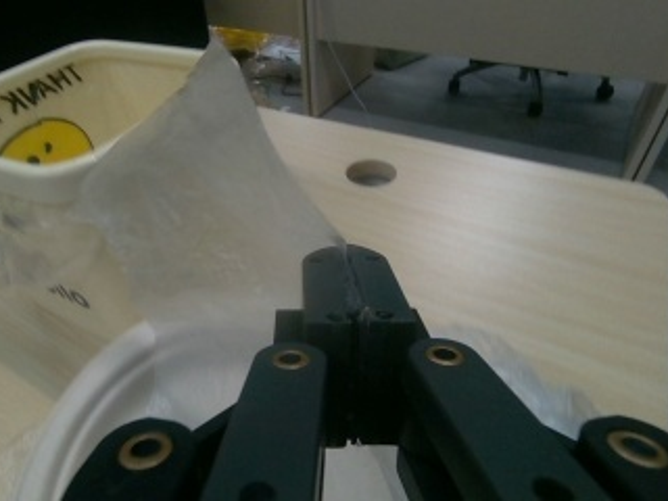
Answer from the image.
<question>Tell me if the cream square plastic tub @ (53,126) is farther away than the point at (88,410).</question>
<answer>Yes.</answer>
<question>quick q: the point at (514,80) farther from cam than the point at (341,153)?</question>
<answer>Yes.</answer>
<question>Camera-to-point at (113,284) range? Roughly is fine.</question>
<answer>Approximately 0.25 metres.</answer>
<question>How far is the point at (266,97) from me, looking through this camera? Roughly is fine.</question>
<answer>About 2.14 metres.</answer>
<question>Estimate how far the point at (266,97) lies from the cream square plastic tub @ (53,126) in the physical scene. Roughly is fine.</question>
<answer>I get 1.92 metres.</answer>
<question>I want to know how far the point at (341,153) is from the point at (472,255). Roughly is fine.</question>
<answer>I get 0.19 metres.</answer>
